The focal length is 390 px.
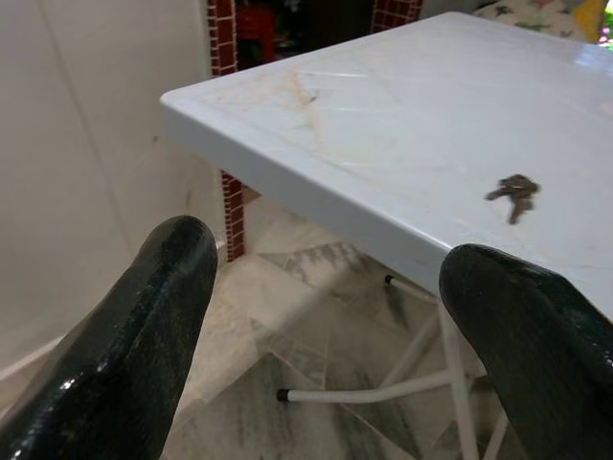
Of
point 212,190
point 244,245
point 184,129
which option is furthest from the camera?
point 244,245

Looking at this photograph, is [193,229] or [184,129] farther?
[184,129]

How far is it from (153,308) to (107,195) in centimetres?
86.2

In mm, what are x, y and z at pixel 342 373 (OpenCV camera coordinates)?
(81, 357, 957)

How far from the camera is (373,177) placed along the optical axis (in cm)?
32.1

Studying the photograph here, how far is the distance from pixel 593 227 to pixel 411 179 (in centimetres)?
13.7

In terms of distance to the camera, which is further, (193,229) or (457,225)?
(457,225)

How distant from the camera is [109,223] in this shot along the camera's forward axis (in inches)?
33.71

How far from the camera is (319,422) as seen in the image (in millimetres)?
869

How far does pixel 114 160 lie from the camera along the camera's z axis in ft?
2.626

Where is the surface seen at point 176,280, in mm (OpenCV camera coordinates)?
(-25, 10, 74)

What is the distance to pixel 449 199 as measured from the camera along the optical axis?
0.303 meters

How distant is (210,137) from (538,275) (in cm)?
34.8

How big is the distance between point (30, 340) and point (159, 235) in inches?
38.31

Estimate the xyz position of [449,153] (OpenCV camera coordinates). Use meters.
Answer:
(0.130, -0.069, 0.361)

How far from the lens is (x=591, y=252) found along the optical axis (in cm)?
26.5

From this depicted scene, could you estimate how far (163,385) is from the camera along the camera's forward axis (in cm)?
6.8

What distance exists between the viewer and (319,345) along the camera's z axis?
1.014m

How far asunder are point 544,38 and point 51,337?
1278 mm

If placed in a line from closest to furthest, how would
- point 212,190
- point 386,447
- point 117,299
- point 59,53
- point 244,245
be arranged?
point 117,299, point 59,53, point 386,447, point 212,190, point 244,245

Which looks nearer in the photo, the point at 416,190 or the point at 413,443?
the point at 416,190

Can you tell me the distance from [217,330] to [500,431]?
0.685 meters

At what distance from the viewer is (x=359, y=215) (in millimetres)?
294
